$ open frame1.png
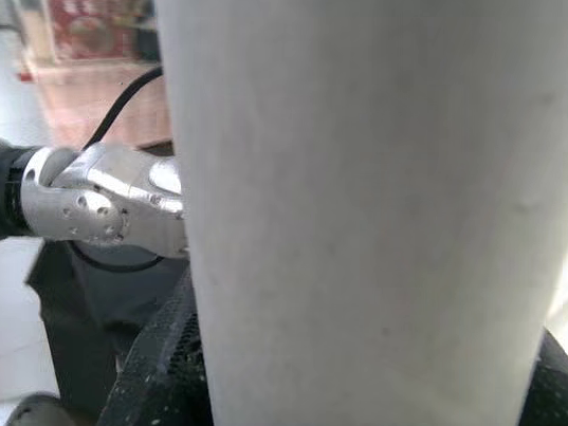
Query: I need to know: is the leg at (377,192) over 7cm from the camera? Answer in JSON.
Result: {"answer": false}
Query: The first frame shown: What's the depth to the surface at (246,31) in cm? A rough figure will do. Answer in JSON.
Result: {"answer_cm": 4}
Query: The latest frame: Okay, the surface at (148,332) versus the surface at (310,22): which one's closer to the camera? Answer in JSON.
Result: {"answer": "surface at (310,22)"}
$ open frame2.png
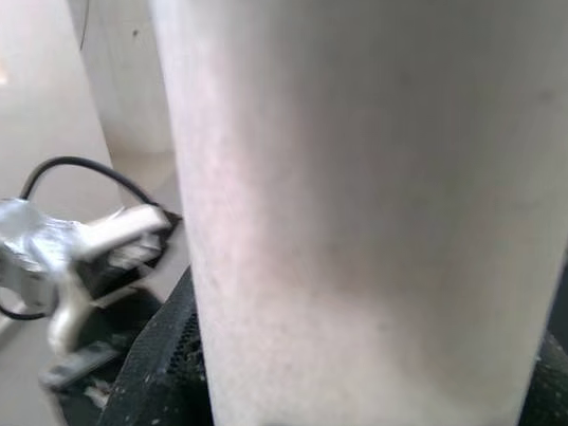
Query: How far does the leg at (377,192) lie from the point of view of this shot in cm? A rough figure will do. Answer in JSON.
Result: {"answer_cm": 5}
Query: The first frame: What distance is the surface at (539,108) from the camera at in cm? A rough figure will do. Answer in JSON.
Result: {"answer_cm": 4}
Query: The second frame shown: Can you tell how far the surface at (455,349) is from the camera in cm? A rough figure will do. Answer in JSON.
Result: {"answer_cm": 6}
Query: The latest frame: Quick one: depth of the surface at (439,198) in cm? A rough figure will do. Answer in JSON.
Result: {"answer_cm": 5}
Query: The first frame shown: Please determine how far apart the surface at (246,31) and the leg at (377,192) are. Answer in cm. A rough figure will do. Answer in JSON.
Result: {"answer_cm": 2}
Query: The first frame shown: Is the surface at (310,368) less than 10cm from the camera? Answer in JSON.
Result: {"answer": true}
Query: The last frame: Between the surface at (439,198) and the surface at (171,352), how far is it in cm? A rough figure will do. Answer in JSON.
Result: {"answer_cm": 5}
